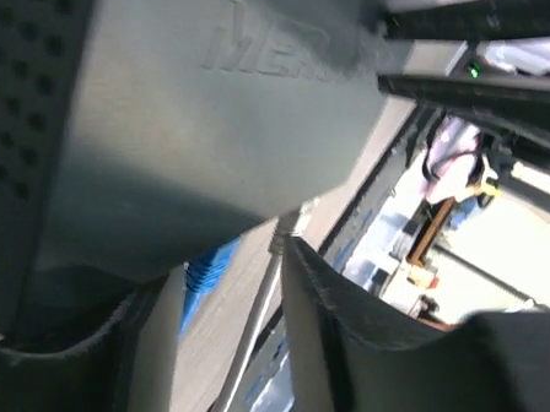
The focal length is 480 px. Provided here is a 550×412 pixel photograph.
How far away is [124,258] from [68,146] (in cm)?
3.1

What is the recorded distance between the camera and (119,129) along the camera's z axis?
0.216 ft

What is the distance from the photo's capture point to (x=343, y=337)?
70mm

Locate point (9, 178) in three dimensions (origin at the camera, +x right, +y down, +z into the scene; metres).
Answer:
(-0.036, -0.004, 0.063)

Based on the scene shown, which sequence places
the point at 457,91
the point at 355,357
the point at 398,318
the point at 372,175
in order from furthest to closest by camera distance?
the point at 372,175 → the point at 457,91 → the point at 398,318 → the point at 355,357

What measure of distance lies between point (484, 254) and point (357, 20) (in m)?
4.09

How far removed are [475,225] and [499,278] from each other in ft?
1.44

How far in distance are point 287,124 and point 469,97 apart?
1.94 inches

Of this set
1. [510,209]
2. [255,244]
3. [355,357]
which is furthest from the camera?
[510,209]

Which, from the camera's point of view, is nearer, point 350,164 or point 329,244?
point 350,164

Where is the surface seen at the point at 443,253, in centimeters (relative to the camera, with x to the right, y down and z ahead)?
(132.0, 36.6, 390.6)

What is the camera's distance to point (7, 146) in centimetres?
6.2

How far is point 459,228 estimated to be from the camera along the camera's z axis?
3.91 meters

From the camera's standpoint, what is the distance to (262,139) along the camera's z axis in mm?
109

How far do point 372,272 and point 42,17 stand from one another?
2.757ft

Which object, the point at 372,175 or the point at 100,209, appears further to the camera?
the point at 372,175

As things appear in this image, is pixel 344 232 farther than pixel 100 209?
Yes

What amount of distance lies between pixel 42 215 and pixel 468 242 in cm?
413.3

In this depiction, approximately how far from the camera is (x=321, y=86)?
122mm

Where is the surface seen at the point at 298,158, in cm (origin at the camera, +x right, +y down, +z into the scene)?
(0.7, -1.3, 13.7)

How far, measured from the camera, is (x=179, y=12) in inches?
2.50

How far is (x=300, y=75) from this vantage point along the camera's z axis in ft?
0.35

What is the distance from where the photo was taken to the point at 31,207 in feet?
0.20
